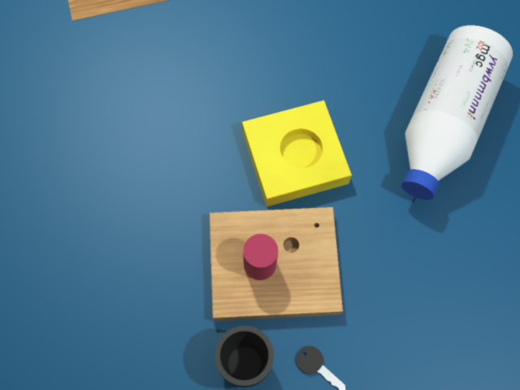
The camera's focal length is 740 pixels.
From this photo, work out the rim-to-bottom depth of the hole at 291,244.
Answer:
roughly 11mm
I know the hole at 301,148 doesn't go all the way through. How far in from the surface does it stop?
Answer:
roughly 11mm
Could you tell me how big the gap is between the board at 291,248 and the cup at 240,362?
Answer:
roughly 17mm
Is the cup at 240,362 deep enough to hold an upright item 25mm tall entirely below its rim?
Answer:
yes
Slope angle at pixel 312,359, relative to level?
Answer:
roughly 0 degrees
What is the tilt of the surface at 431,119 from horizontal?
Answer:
roughly 29 degrees
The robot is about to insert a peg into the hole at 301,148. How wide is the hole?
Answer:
roughly 39mm
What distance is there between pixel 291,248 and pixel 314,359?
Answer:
roughly 100mm
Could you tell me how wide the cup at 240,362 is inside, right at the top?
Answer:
roughly 38mm
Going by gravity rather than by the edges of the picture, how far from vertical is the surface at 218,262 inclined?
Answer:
roughly 90 degrees
